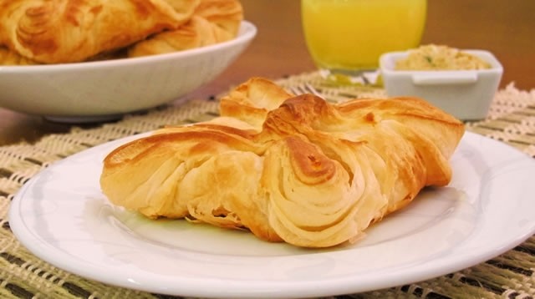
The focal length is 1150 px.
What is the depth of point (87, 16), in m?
0.64
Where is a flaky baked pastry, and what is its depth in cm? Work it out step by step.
Location: (288, 164)
Endpoints: (100, 179), (454, 149)
Span in pixels = √((454 − 100)² + (179 − 149)²) = 355 px
Actual span ≈ 14.1 cm
Depth = focal length × actual span / span in pixels = 1150 × 14.1 / 355 = 45.7 cm
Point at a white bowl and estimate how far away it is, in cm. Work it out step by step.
Location: (445, 85)
Endpoints: (383, 77), (496, 91)
Span in pixels = √((496 − 383)² + (91 − 77)²) = 114 px
Actual span ≈ 6.3 cm
Depth = focal length × actual span / span in pixels = 1150 × 6.3 / 114 = 63.6 cm
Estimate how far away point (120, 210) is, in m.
0.47
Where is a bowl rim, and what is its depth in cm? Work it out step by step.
Location: (473, 52)
Endpoints: (379, 63), (501, 63)
Span in pixels = 501 − 379 = 122 px
Actual span ≈ 7.1 cm
Depth = focal length × actual span / span in pixels = 1150 × 7.1 / 122 = 66.9 cm
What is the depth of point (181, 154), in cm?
46.1
